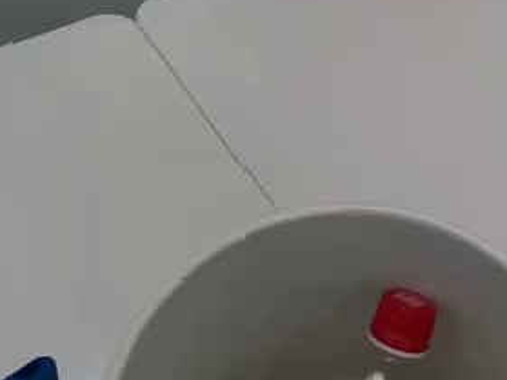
- Judging by the image, how wide do you think the red cap is (millimeters)?
- 30mm
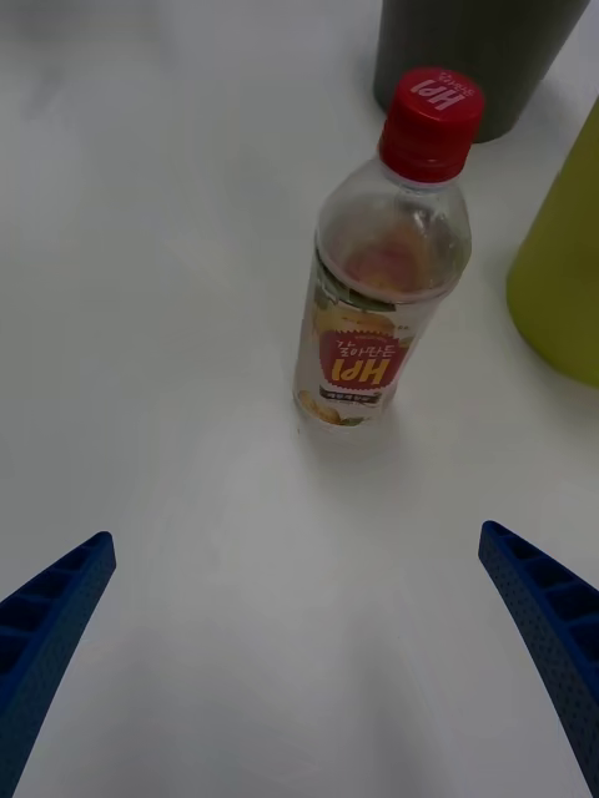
- Judging by the image, how wide do you think the bottle located at (386, 251) is (millimeters)?
- 63mm
